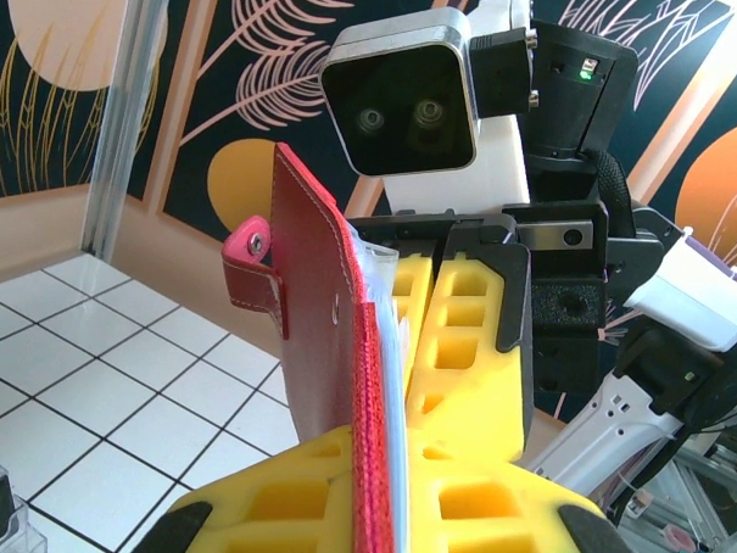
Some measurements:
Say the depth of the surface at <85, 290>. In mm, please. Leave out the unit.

767

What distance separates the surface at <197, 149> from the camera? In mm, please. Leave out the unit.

814

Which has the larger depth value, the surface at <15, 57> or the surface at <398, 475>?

surface at <15, 57>

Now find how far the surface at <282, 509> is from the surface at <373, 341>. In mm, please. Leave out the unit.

28

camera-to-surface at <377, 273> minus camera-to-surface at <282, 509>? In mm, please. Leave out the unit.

22

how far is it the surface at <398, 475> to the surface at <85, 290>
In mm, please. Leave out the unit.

837

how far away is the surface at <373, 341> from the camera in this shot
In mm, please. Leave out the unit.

77

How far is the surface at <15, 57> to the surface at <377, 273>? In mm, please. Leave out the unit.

738

